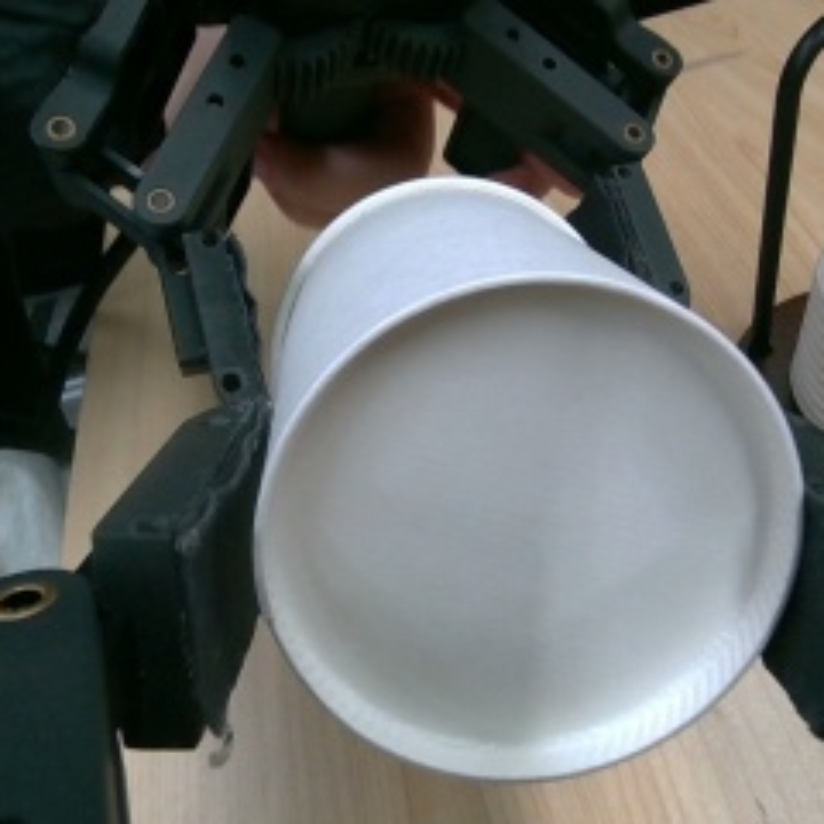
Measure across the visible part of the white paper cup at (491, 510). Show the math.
Real size ≈ 5.1 cm
Edge pixels: (340, 719), (650, 291)
Size in pixels = sqrt((650 - 340)^2 + (719 - 291)^2) = 528 px
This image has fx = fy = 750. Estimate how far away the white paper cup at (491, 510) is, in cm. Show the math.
Depth = focal length * real size / size in pixels = 750 * 5.1 / 528 = 7.2 cm
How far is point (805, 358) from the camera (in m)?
0.25
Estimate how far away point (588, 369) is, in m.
0.07
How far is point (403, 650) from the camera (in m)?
0.08
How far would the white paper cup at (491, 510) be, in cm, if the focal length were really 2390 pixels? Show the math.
Depth = focal length * real size / size in pixels = 2390 * 5.1 / 528 = 23.1 cm
